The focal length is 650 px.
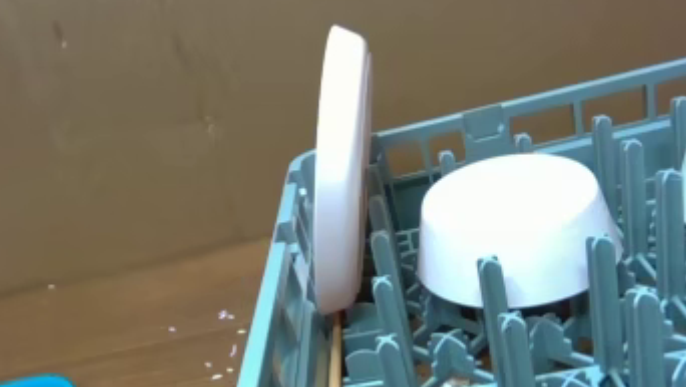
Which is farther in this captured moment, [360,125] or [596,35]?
[596,35]

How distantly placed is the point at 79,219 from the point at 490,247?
45.2 cm

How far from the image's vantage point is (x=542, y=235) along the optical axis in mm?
339

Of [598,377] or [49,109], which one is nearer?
[598,377]

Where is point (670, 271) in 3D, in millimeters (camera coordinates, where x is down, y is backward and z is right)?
(45, -377, 185)

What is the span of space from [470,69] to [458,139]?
0.092 meters

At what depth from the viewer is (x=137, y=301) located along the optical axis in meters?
0.581

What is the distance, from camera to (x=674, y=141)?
49.4 centimetres

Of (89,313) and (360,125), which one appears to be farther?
(89,313)

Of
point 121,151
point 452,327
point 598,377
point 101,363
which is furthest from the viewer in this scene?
point 121,151

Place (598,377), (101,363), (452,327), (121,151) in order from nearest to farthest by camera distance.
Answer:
(598,377) → (452,327) → (101,363) → (121,151)

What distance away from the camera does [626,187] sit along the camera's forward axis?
1.411 ft

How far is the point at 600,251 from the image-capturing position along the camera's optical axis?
310mm

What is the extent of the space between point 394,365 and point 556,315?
11.0 cm

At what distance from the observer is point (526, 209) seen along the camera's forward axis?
0.351m

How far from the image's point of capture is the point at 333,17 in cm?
55.9

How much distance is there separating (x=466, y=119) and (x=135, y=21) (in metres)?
0.293

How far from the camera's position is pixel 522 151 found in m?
0.508

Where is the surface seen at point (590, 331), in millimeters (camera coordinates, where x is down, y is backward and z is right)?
(75, -355, 133)

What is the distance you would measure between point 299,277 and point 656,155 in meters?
0.302

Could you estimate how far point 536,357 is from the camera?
13.76 inches

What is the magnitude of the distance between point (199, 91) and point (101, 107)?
95 mm

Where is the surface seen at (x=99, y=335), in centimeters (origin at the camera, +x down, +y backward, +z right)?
(12.2, -53.6, -20.9)
